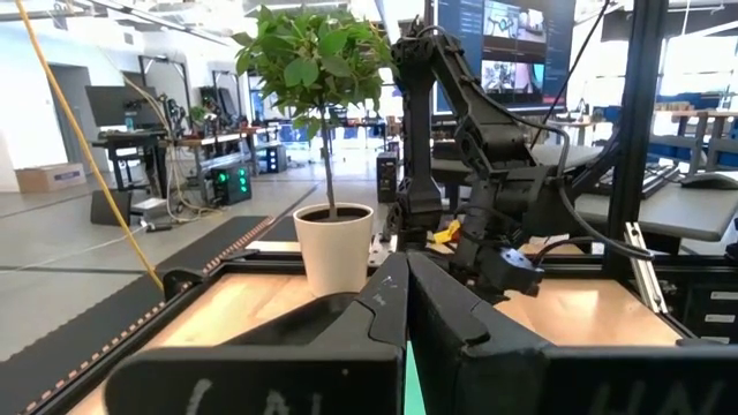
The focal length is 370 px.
**Question:** Which is closer to where the photo was taken from, the point at x=226, y=159 or the point at x=22, y=243?
**Answer:** the point at x=22, y=243

**Question:** Which of the point at x=80, y=205 and the point at x=87, y=304 is at the front, depth-wise?
**Answer:** the point at x=87, y=304

**Question:** Which one's further back, the point at x=344, y=241 or the point at x=120, y=39?
**Answer:** the point at x=120, y=39

**Question:** Let me know whether the point at x=680, y=46 is farther from the camera than 6 ft.
**Answer:** yes

